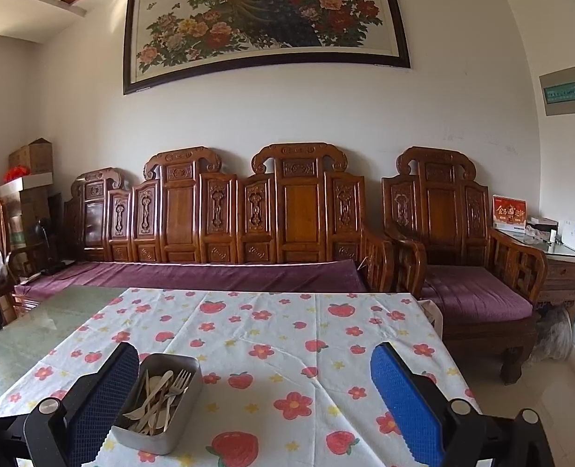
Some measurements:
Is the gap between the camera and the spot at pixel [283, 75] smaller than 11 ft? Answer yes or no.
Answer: Yes.
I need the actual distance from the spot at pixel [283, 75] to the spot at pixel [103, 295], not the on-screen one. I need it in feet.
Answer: 4.8
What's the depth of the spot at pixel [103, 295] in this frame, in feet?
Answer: 3.0
